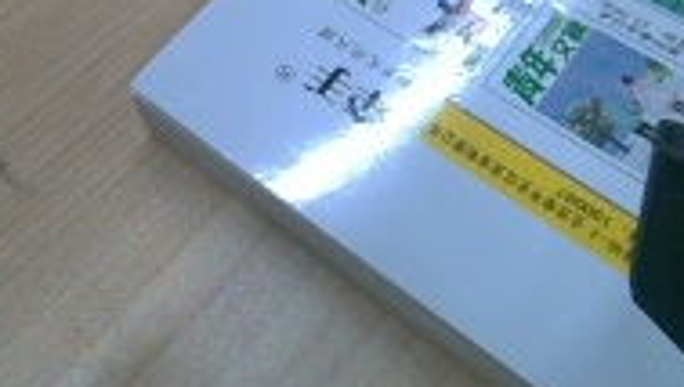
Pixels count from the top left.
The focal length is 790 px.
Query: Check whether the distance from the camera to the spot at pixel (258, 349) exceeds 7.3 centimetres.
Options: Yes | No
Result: Yes
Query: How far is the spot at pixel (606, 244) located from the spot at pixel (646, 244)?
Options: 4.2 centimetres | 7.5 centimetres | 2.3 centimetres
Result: 4.2 centimetres
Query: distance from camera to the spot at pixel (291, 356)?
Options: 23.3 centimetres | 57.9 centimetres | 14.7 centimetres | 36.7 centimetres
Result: 14.7 centimetres
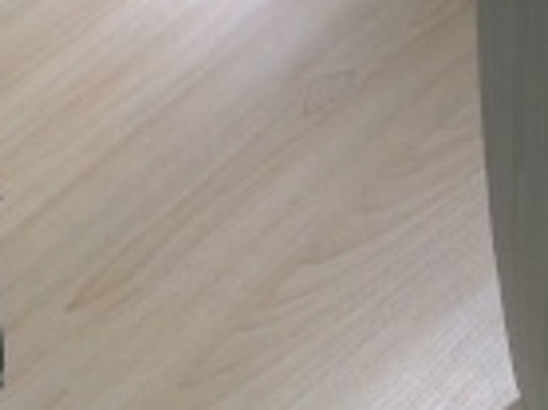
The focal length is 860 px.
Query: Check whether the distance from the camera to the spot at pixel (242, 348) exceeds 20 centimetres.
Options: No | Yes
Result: Yes
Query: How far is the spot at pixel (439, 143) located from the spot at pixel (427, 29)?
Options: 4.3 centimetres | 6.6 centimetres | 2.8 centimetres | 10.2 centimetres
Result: 6.6 centimetres
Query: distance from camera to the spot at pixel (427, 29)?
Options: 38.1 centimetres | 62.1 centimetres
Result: 38.1 centimetres
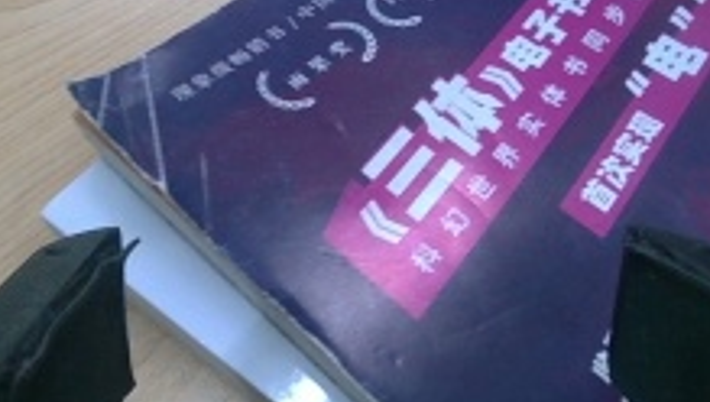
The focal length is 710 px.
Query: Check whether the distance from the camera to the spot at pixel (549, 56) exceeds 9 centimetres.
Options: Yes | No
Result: Yes
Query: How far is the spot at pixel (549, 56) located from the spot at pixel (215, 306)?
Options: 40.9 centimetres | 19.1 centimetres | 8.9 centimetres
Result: 8.9 centimetres
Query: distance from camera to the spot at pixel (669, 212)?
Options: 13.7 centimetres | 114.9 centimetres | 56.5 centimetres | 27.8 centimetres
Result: 13.7 centimetres
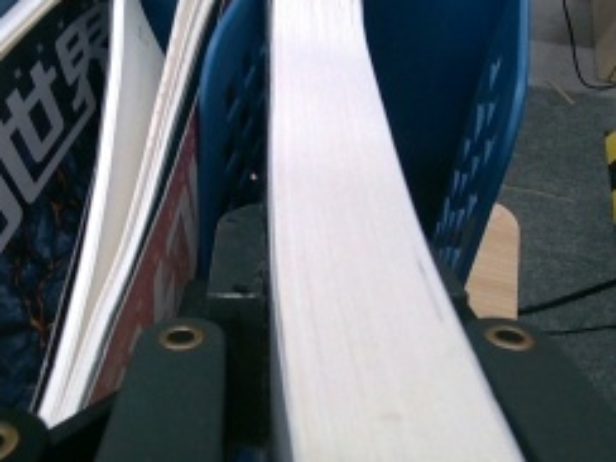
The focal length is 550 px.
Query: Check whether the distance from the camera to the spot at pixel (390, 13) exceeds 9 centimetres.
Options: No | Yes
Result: Yes
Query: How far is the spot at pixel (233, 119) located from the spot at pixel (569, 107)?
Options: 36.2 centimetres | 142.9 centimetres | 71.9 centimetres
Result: 142.9 centimetres
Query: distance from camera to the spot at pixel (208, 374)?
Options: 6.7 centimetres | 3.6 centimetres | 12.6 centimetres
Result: 6.7 centimetres
